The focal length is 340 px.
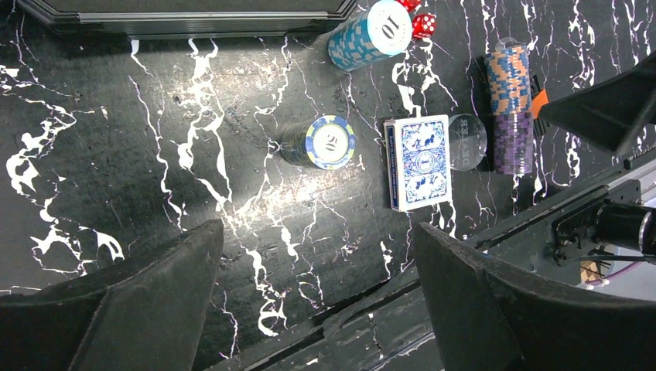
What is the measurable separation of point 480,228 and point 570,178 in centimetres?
17.6

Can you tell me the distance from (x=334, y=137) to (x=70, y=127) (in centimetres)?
18.9

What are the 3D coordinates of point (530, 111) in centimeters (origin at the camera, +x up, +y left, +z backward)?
(8.5, -22.9, -36.5)

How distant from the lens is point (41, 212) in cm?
23.5

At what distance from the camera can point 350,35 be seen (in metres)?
0.264

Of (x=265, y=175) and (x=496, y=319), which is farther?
(x=265, y=175)

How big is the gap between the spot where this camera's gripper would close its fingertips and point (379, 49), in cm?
16.2

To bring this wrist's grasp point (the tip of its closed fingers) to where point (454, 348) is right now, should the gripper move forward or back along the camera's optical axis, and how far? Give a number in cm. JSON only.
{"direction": "back", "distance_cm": 4.6}

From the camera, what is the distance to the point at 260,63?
0.921 feet

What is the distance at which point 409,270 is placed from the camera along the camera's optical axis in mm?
372

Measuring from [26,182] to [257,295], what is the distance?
19.4 cm

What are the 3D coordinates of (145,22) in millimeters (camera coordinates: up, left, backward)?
(102, 108, -201)

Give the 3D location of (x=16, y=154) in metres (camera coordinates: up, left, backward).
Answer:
(0.023, 0.209, -0.226)

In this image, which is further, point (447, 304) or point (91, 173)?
point (91, 173)

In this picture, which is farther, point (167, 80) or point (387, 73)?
point (387, 73)

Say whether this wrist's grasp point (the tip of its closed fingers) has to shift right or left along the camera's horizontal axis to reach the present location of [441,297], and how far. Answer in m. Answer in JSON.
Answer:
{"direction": "right", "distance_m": 0.043}

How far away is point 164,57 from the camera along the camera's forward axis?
0.253 meters

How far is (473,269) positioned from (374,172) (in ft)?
0.820

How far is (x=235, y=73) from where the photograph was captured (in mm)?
274

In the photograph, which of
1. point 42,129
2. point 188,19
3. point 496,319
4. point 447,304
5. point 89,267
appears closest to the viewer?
point 496,319

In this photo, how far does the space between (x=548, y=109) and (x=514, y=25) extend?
0.479 ft

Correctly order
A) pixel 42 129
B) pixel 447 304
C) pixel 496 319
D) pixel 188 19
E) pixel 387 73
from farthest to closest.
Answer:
pixel 387 73, pixel 42 129, pixel 188 19, pixel 447 304, pixel 496 319

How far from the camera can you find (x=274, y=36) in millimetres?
282

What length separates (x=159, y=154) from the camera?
260mm

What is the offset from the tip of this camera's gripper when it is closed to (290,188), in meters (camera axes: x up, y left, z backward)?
(0.018, 0.026, -0.156)

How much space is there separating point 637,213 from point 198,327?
1.847 feet

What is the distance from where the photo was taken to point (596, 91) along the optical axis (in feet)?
0.875
